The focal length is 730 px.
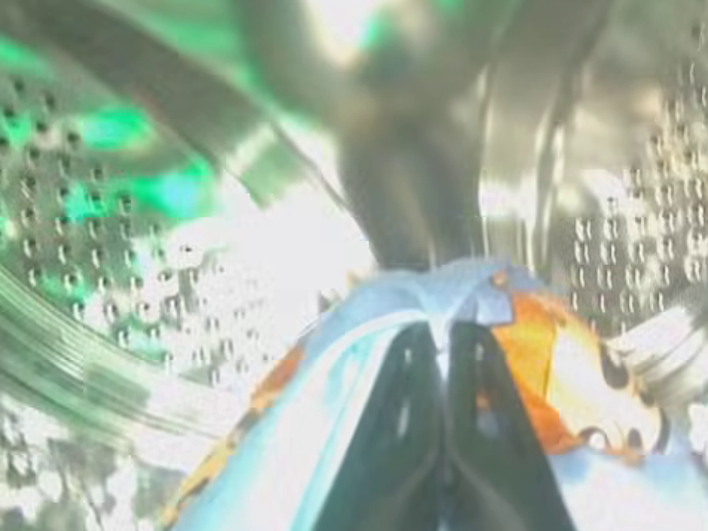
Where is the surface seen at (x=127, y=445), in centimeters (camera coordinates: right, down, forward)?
(-11.0, 9.0, 37.7)

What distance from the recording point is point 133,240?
377 millimetres

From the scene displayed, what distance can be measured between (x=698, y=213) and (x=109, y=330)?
0.308 meters

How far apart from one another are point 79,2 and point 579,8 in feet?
0.712

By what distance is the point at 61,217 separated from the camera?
37.7cm

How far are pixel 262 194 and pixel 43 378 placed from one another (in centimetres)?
14.1

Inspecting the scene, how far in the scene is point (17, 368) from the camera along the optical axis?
1.213 feet

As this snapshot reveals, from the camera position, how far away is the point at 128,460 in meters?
0.370

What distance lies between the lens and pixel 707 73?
321mm

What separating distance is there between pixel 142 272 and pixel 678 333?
27.9cm

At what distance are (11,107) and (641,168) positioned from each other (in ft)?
0.983

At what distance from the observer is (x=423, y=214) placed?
13.06 inches

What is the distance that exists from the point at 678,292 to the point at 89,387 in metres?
0.306

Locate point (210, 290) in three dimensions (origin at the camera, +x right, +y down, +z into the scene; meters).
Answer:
(-0.070, 0.014, 0.382)

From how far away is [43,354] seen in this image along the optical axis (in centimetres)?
38.0

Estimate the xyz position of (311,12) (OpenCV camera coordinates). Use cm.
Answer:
(-1.6, -10.7, 31.2)

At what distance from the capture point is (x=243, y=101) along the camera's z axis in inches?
13.07

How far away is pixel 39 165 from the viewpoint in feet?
1.207
